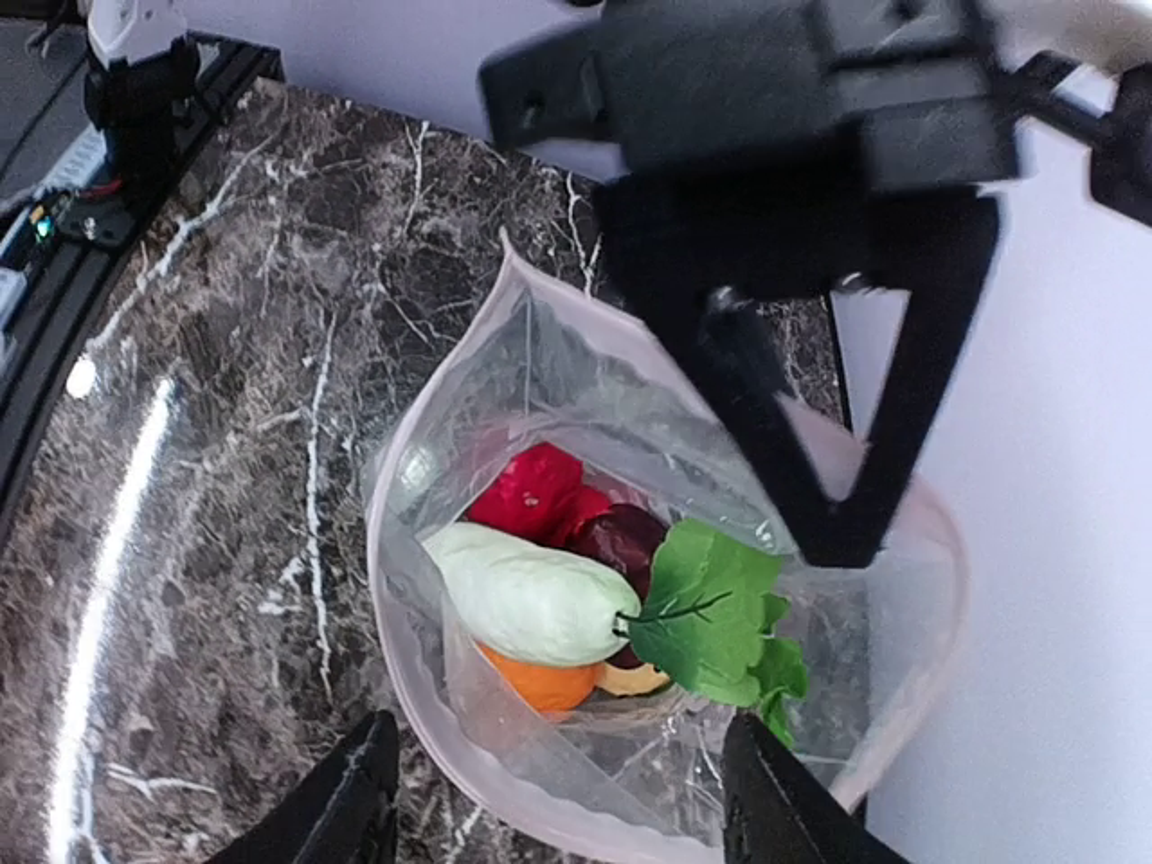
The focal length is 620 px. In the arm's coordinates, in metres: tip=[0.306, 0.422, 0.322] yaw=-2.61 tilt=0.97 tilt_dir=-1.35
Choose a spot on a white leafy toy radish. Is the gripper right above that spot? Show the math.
White leafy toy radish: at (546, 607)
Spot straight below the gripper: (365, 715)
Error right in the image: about 0.051 m
Error up in the image: about 0.049 m
Image right, in the arm's axes = (cos(yaw), sin(yaw)) = (cos(-2.61), sin(-2.61)) = (-0.862, -0.507)
Image up, in the arm's axes = (-sin(yaw), cos(yaw)) = (0.507, -0.862)
Move = error right * image right + error up * image up = 0.051 * (-0.862, -0.507) + 0.049 * (0.507, -0.862) = (-0.019, -0.068) m
Goal = tip + move = (0.306, 0.422) + (-0.019, -0.068) = (0.287, 0.354) m
Distance to move = sqrt((-0.019)^2 + (-0.068)^2) = 0.071 m
Lined up (within 0.02 m)? 0.071 >= 0.02, so no
